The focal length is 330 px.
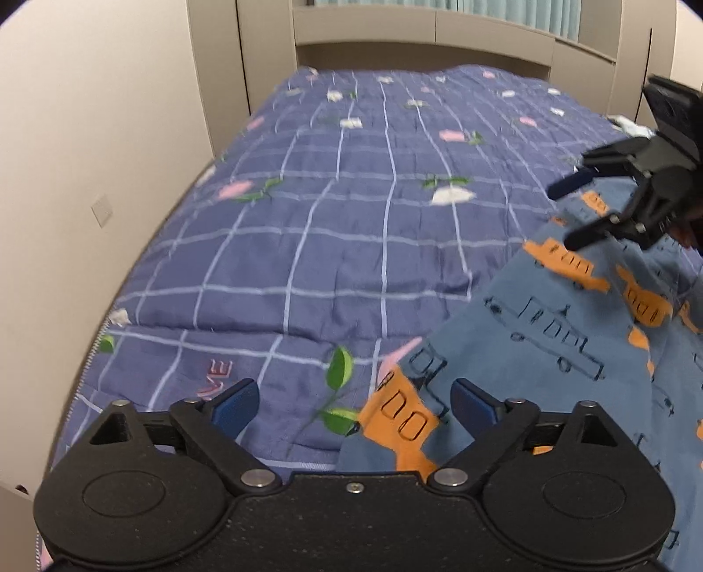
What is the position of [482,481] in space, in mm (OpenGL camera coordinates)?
(27, -38, -60)

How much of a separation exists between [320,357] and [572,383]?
6.87 inches

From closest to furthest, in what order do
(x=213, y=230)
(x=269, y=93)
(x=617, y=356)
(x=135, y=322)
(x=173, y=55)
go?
(x=617, y=356), (x=135, y=322), (x=213, y=230), (x=173, y=55), (x=269, y=93)

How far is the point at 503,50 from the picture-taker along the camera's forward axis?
1.19 metres

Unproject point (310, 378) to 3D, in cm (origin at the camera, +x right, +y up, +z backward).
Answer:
(-2.9, -4.5, -20.0)

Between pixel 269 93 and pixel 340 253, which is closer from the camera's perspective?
pixel 340 253

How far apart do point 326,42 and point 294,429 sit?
6.104 ft

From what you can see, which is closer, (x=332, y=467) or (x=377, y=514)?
(x=377, y=514)

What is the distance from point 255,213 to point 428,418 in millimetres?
249

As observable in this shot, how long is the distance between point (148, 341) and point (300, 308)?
12.6 centimetres

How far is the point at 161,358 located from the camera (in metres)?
0.21

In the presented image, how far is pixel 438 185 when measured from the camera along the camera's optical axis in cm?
35.6

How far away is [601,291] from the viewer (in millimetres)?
238

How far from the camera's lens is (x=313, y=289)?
24.4 centimetres

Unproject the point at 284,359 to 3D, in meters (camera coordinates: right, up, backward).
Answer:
(-0.047, -0.035, -0.208)

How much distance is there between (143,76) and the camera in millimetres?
898

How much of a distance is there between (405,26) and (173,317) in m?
1.69

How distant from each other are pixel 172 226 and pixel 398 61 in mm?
1661

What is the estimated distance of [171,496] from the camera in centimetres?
4.8

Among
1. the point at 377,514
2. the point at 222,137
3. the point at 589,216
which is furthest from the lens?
the point at 222,137

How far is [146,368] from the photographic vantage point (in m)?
0.20

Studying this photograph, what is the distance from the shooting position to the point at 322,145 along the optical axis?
0.44m

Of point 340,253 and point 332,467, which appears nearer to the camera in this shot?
point 332,467
